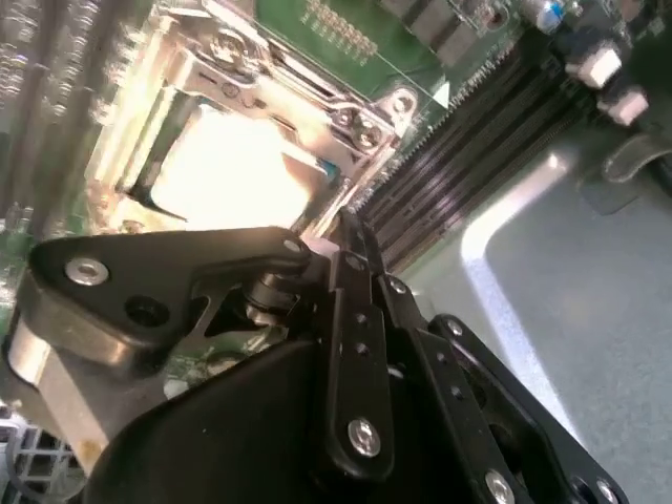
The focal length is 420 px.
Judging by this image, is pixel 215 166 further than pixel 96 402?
Yes

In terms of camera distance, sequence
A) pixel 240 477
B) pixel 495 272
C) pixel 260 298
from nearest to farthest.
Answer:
1. pixel 240 477
2. pixel 260 298
3. pixel 495 272

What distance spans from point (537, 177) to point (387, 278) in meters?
0.075

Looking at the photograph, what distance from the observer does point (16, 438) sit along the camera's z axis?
0.218 m

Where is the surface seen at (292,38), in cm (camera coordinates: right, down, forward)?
(-1.1, -5.4, 10.5)

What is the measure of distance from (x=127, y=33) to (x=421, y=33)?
72mm

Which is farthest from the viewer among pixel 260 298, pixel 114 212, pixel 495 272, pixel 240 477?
pixel 495 272

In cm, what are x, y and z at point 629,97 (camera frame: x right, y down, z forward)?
(8.3, -4.4, 11.6)

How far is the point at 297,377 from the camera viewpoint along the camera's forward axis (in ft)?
0.253

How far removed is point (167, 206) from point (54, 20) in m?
0.054

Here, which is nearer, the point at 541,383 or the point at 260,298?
the point at 260,298

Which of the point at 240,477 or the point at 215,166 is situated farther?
the point at 215,166

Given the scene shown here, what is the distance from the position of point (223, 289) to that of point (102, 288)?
29mm

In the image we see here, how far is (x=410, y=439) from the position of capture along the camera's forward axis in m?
0.074

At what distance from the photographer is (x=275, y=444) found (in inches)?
2.48

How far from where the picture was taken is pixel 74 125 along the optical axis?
111mm

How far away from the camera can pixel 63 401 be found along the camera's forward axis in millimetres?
65

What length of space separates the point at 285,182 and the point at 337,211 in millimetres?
26

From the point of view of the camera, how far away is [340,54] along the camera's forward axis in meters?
0.110

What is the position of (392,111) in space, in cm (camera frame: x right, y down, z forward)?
(1.7, -4.2, 12.5)

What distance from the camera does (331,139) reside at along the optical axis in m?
0.123

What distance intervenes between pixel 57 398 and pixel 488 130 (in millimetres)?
134

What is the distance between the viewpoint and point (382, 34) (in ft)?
0.355
